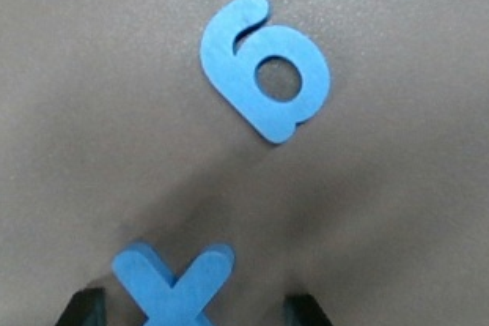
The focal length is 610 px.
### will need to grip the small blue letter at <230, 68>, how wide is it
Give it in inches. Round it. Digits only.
1

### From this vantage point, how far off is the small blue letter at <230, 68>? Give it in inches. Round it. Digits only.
6

